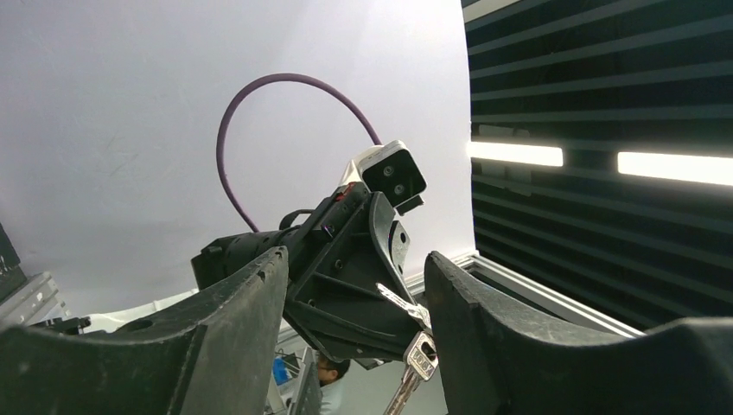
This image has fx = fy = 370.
Seen from the camera, which is farther off, the point at (x=597, y=68) or the point at (x=700, y=154)? point at (x=597, y=68)
Seen from the camera, which is farther off, the point at (x=502, y=128) or the point at (x=544, y=305)? point at (x=502, y=128)
Seen from the camera, which is farther off, the point at (x=662, y=296) or the point at (x=325, y=310)? point at (x=662, y=296)
